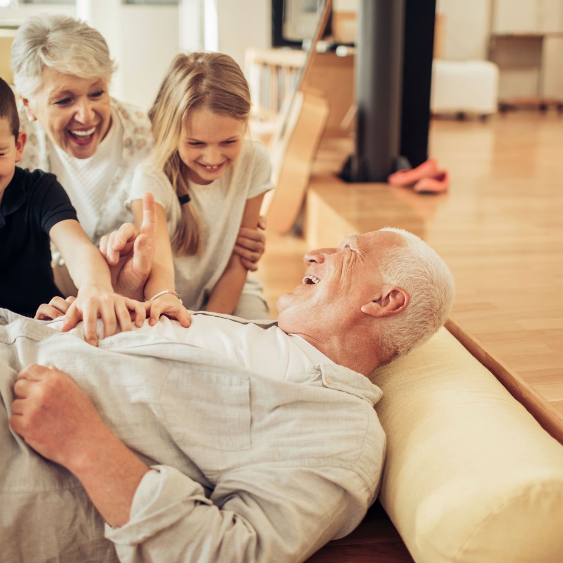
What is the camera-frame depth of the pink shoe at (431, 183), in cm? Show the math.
Edges: (413, 189), (449, 176)
Real size parallel to the image plane ~ 17.2 cm
Apparent size = sqrt((449 - 413)**2 + (189 - 176)**2) = 38 px
Focal length ~ 690 px
Depth = focal length * real size / apparent size = 690 * 17.2 / 38 = 312.3 cm
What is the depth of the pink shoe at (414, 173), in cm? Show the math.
Edges: (389, 183), (438, 165)
Real size parallel to the image plane ~ 25.1 cm
Apparent size = sqrt((438 - 389)**2 + (183 - 165)**2) = 52 px
Depth = focal length * real size / apparent size = 690 * 25.1 / 52 = 333.1 cm
